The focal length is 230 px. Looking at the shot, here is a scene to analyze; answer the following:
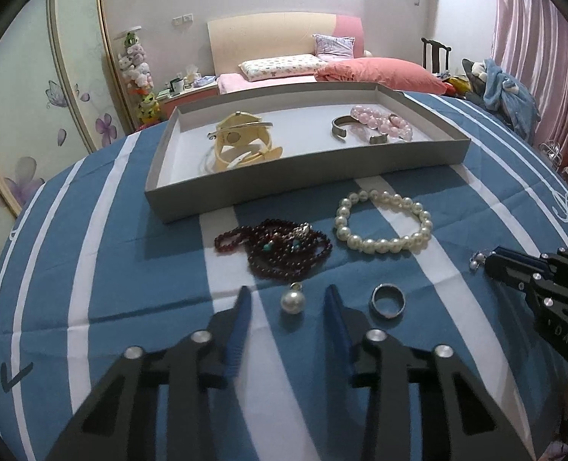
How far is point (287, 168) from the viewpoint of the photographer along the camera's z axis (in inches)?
6.47

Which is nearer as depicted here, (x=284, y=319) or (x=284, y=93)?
(x=284, y=319)

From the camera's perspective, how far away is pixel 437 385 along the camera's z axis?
0.049 metres

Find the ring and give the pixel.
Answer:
(387, 305)

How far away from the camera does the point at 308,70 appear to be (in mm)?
1482

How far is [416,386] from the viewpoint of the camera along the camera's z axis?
8.7cm

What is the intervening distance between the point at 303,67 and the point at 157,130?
1.622 m

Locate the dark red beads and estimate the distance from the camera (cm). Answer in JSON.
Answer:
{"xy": [278, 250], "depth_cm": 14.5}

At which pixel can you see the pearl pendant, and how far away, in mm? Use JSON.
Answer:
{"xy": [292, 301], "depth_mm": 118}

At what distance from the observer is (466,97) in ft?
4.320

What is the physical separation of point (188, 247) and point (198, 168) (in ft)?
0.328

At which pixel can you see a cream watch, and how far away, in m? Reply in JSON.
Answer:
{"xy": [240, 144], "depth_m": 0.232}

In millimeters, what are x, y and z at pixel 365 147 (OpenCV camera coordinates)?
(63, -65, 166)

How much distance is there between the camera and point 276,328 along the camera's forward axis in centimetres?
11.7

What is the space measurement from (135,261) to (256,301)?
0.100m

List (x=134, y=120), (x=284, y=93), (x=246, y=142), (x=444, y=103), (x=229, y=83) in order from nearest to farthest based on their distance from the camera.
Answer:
(x=246, y=142) → (x=284, y=93) → (x=444, y=103) → (x=229, y=83) → (x=134, y=120)

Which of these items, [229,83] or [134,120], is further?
[134,120]

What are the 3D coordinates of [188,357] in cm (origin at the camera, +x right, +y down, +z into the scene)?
(-3.2, 4.2, 6.4)

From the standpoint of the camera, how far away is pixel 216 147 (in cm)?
19.2

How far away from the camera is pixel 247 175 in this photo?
16.0 cm

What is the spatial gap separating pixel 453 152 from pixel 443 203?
0.256ft
